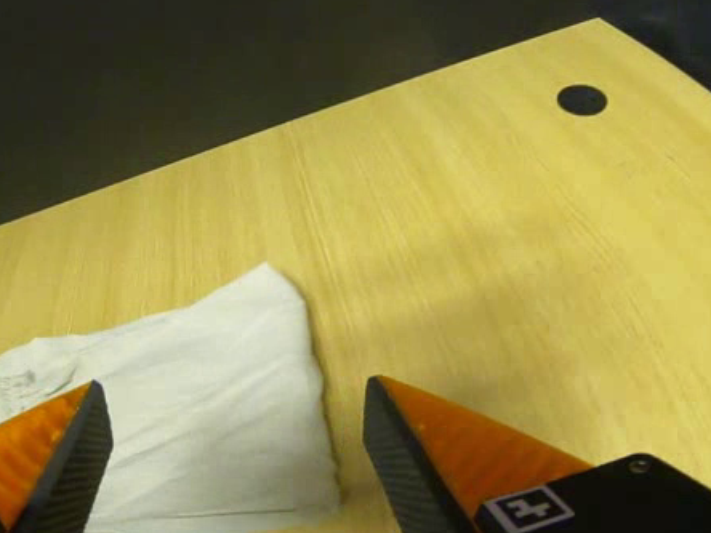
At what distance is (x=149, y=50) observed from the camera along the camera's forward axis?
1.339ft

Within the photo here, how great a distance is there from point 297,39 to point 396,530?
47.3cm

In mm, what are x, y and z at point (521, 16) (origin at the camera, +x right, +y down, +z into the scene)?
(208, -302, 502)

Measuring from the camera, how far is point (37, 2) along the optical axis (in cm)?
32.0

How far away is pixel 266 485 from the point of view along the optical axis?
29.9 cm

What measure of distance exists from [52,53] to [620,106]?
0.56m

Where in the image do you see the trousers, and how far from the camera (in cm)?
(184, 400), 34.0 cm

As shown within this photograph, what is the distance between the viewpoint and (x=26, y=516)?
77 mm

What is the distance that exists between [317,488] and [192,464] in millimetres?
84

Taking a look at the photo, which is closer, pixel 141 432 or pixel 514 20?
pixel 141 432

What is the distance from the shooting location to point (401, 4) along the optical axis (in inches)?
17.55

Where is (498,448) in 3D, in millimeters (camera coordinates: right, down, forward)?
(38, 52, 118)

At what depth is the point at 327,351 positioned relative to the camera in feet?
1.22

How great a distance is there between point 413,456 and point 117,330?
0.34 meters

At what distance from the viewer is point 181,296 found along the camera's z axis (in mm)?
435

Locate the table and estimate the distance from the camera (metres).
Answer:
[567,303], 0.347 metres

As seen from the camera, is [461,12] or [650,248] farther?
[461,12]

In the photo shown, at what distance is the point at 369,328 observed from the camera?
0.38 m
